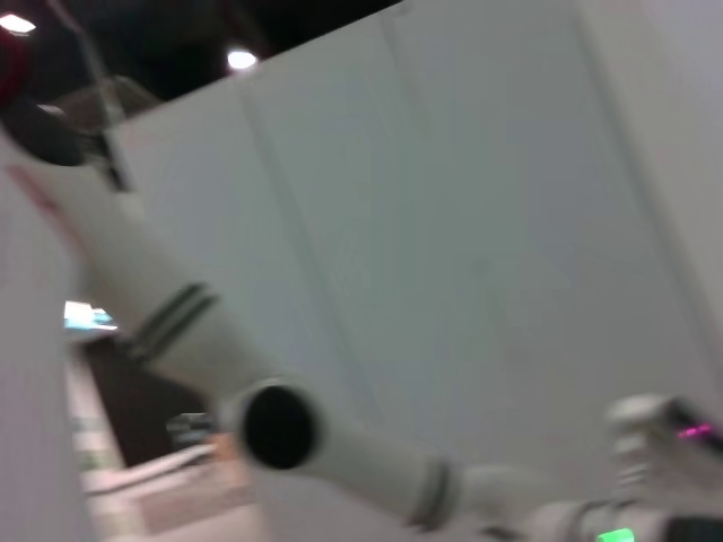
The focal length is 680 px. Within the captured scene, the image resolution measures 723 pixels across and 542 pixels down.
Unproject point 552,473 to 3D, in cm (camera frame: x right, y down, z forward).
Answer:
(40.7, 44.5, 152.7)

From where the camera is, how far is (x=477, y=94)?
1511mm

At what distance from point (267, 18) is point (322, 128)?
3.152 m

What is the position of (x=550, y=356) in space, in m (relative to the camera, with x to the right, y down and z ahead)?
(0.400, 0.183, 1.513)

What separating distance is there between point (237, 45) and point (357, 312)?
3.291 m

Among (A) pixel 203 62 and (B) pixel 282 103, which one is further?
(A) pixel 203 62

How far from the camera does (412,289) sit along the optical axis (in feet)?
5.112

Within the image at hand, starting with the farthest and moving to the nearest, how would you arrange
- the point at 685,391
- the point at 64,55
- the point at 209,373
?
1. the point at 64,55
2. the point at 685,391
3. the point at 209,373

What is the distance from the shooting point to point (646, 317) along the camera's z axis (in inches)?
57.41

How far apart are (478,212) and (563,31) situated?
1.383 feet

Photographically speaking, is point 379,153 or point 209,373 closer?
point 209,373

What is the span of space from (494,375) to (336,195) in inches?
21.41

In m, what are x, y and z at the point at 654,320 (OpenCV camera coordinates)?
(0.602, 0.099, 1.454)

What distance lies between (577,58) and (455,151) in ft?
1.043

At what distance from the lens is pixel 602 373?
58.69 inches

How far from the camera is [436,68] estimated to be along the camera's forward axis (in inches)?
60.01

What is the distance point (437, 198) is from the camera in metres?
1.536

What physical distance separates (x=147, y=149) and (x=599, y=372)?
1.160 metres

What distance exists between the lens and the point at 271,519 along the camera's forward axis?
5.362ft

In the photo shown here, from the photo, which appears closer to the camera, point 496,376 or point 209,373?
point 209,373

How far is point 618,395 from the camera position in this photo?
1487 millimetres

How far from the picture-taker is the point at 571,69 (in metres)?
1.469

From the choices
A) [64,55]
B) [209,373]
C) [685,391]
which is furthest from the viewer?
[64,55]
